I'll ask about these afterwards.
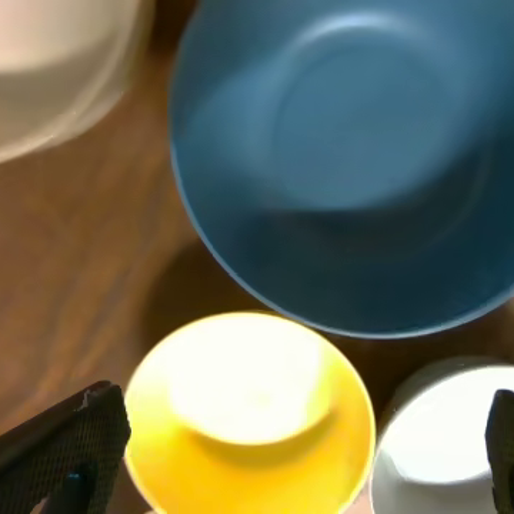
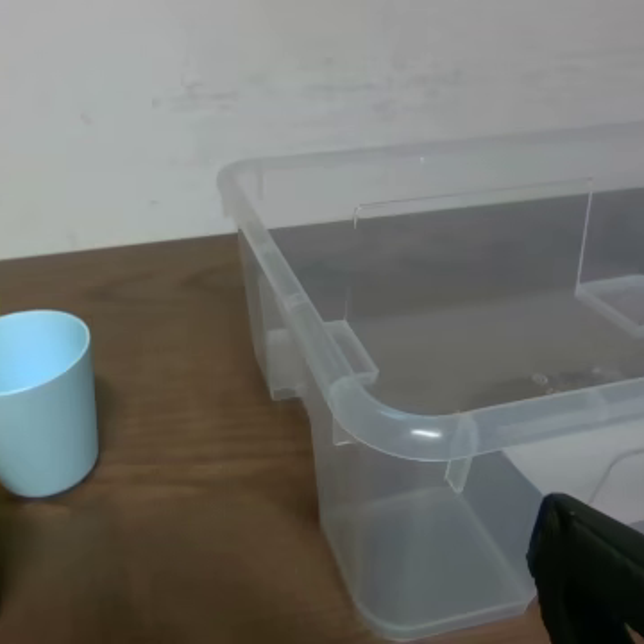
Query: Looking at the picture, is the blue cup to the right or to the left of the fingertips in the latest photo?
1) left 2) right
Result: 1)
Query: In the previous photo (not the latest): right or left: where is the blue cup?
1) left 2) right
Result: 2)
